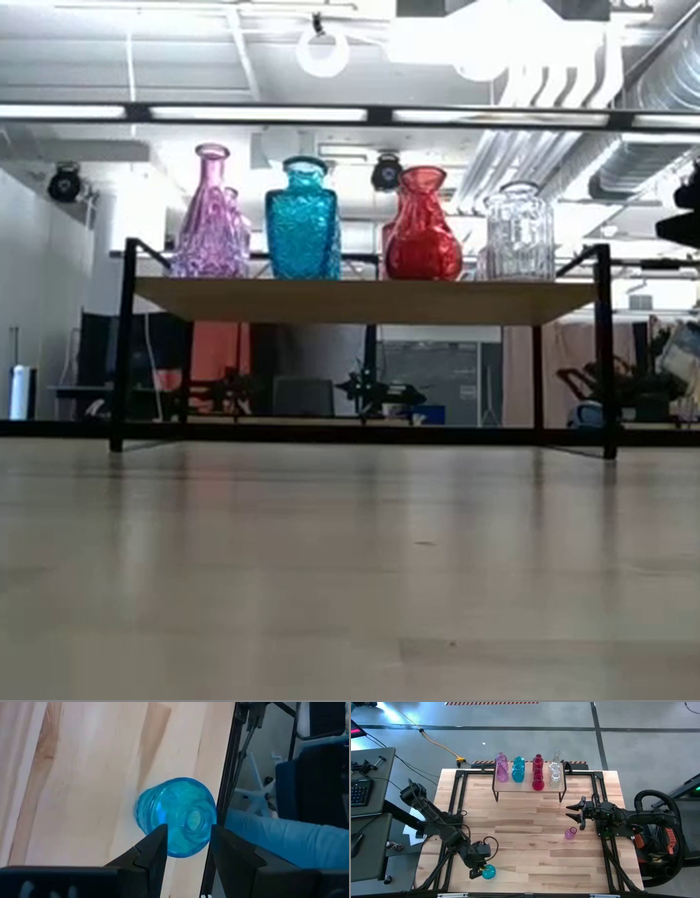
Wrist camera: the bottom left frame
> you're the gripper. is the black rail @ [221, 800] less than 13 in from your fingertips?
Yes.
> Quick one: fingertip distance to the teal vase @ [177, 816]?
Roughly 1.4 in.
